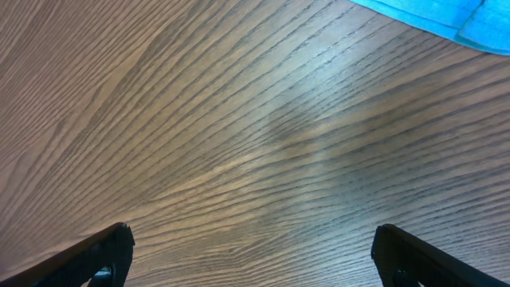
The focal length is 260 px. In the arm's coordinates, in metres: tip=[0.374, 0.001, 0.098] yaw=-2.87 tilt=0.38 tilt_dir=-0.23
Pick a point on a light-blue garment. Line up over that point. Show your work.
Light-blue garment: pixel (468, 21)
Spot straight below the gripper: (300, 155)
Gap right in the picture ≈ 0.084 m
Gap up in the picture ≈ 0.087 m
Picture right, in the arm's axes = (cos(yaw), sin(yaw)) = (cos(-2.87), sin(-2.87)) = (-0.963, -0.268)
Picture up, in the arm's axes = (-sin(yaw), cos(yaw)) = (0.268, -0.963)
Move = gap right × picture right + gap up × picture up = 0.084 × (-0.963, -0.268) + 0.087 × (0.268, -0.963) = (-0.058, -0.106) m
Target = tip + move = (0.374, 0.001) + (-0.058, -0.106) = (0.316, -0.105) m
Length of the move = √((-0.058)² + (-0.106)²) = 0.121 m
Lined up to begin with (within 0.02 m)? 0.121 ≥ 0.02, so no
